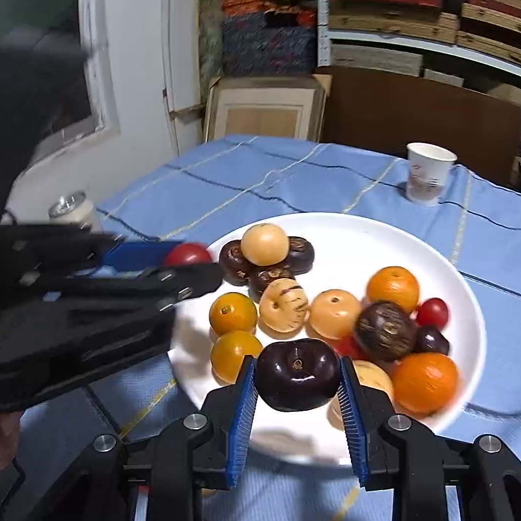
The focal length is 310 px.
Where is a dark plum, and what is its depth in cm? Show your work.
Position in the image: (297, 379)
Edges: (293, 340), (302, 411)
Size in the image = √((302 - 293)² + (411 - 340)²) = 72 px
Actual size ≈ 2.6 cm
Distance from the camera = focal length × actual size / size in the image = 310 × 2.6 / 72 = 11.2 cm
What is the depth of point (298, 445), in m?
0.17
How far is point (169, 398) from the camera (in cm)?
21.1
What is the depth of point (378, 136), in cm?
114.0
